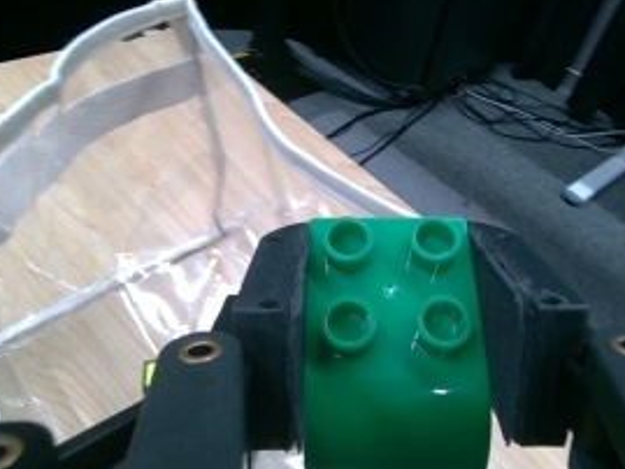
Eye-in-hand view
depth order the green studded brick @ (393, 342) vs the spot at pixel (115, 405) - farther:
the spot at pixel (115, 405)
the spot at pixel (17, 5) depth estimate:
44.3 inches
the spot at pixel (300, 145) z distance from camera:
20.4 inches
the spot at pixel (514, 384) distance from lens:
2.9 inches
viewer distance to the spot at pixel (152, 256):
15.8 inches
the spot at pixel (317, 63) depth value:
68.2 inches
